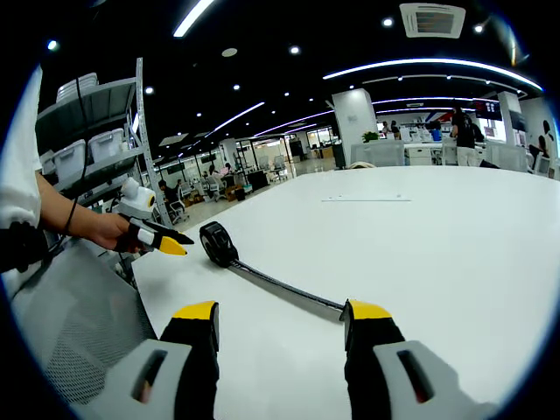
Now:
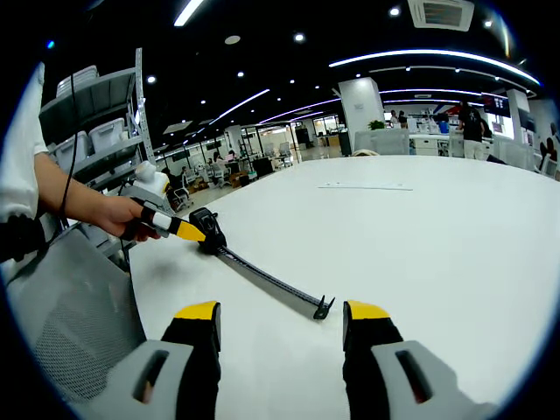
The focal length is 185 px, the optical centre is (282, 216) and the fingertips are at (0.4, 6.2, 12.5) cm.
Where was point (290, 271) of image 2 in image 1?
[302, 280]
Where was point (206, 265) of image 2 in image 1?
[218, 277]
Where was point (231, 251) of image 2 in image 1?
[245, 264]
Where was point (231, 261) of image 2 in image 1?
[246, 273]
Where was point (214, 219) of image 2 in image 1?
[226, 233]
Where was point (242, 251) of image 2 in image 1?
[256, 264]
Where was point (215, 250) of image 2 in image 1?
[228, 263]
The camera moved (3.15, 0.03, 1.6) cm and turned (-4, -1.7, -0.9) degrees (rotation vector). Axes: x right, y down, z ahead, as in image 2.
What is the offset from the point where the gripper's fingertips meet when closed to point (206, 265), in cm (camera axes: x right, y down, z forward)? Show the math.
In image 1: (218, 277)
Lens distortion: too large to triangulate
Depth ~ 31.1 cm
Right of the camera ~ -14.0 cm
Down from the camera ~ 9.0 cm
From the fingertips = (right, down, depth) - fingertips = (-14.0, 9.0, 31.1) - (0.4, 6.2, 12.5) = (-14.4, 2.8, 18.6) cm
Would closing now pinch that exact spot? no
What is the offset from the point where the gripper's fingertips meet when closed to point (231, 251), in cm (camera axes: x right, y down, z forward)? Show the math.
In image 1: (245, 264)
Lens distortion: small
With the camera's turn undone = (245, 264) rotated by (4, 1.7, 0.9) degrees = (251, 250)
Shift in x = 251 - 231 = 20 px
Pixels from centre = 251 - 282 = -31 px
Depth = (focal length * move right - pixels from centre * move ahead) / shift = (185 * 3.15 - (-31) * 1.6) / 20 = (582.75 - (-49.6)) / 20 = 632.35 / 20 = 31.6 cm
Right of the camera ~ -9.1 cm
Down from the camera ~ 6.3 cm
From the fingertips = (right, down, depth) - fingertips = (-9.1, 6.3, 31.6) - (0.4, 6.2, 12.5) = (-9.5, 0.1, 19.1) cm
Would closing now pinch that exact spot? no
